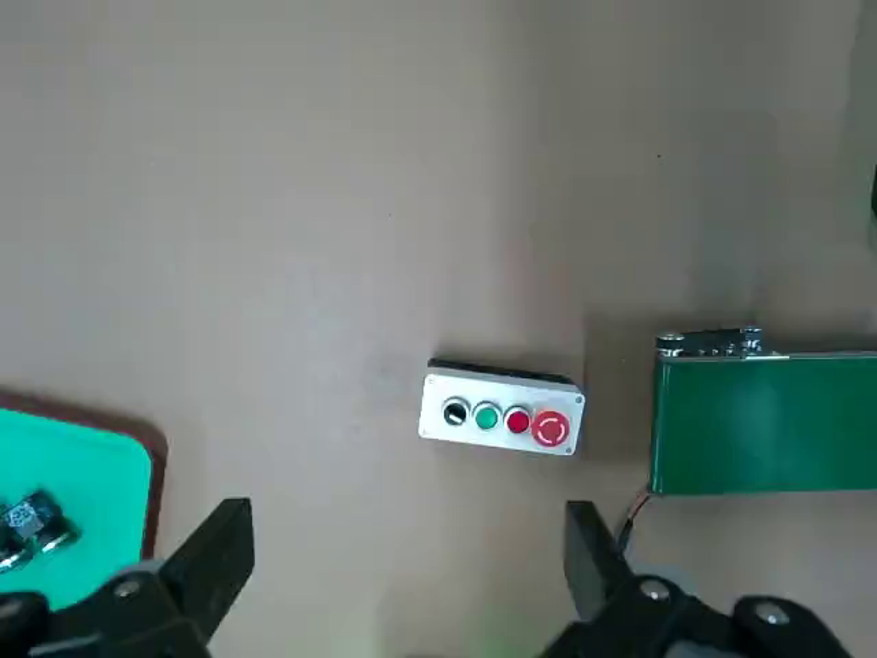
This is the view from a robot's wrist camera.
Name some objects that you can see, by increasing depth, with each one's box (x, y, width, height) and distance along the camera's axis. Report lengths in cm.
push button control box: [419, 359, 166, 97]; 55.9 cm
green rectangular box: [650, 350, 227, 145]; 56.6 cm
green tray: [0, 409, 152, 200]; 64.7 cm

